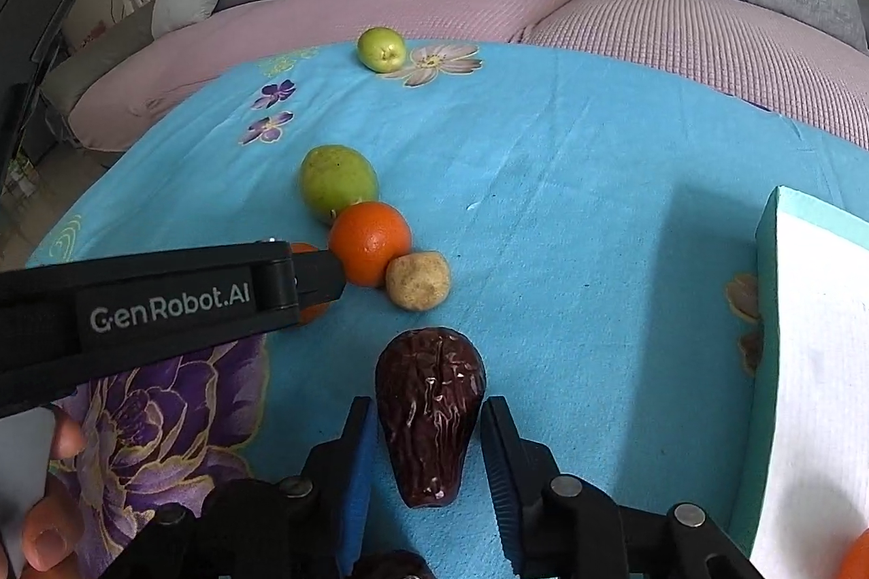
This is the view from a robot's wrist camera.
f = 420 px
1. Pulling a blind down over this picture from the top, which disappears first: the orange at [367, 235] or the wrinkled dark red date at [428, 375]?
the orange
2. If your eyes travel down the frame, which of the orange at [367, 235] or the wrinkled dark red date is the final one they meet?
the wrinkled dark red date
